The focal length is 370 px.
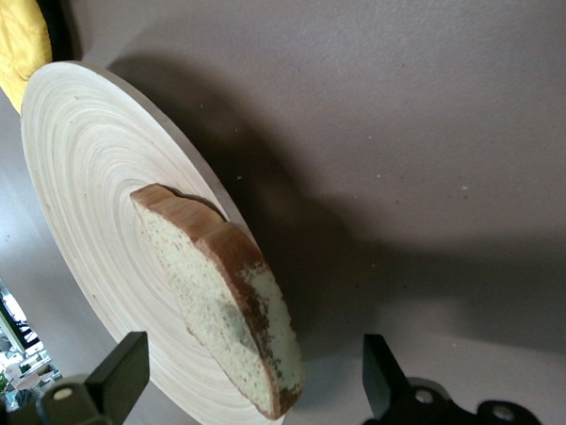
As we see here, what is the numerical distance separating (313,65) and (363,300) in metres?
0.116

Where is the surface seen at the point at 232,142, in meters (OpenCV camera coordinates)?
(-0.028, -0.038, 0.199)

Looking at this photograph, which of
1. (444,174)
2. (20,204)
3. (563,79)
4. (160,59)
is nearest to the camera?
(563,79)

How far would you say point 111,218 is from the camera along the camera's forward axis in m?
0.308

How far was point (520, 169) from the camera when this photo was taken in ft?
0.389

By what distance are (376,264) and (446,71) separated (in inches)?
3.51

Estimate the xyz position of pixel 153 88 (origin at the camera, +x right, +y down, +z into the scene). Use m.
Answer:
(-0.080, -0.077, 0.223)

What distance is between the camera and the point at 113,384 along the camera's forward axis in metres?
0.119

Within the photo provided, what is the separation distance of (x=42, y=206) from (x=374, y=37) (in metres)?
0.333

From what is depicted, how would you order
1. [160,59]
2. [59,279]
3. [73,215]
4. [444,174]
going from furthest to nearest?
[59,279]
[73,215]
[160,59]
[444,174]

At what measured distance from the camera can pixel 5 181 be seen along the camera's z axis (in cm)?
57.8

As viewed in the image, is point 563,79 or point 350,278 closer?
point 563,79

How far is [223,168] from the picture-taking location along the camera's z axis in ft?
0.698

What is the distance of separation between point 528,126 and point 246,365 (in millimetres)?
144

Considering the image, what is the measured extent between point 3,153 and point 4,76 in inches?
11.04

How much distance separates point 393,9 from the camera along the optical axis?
0.401ft

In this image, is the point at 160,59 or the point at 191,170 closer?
the point at 191,170

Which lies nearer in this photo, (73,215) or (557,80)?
(557,80)

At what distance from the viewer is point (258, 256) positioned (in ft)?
0.478

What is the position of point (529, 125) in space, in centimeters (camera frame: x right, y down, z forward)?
(7.7, -2.7, 11.2)

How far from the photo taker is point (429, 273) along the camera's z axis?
0.512ft

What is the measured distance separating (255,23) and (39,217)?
522 mm

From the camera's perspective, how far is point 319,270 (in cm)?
19.8
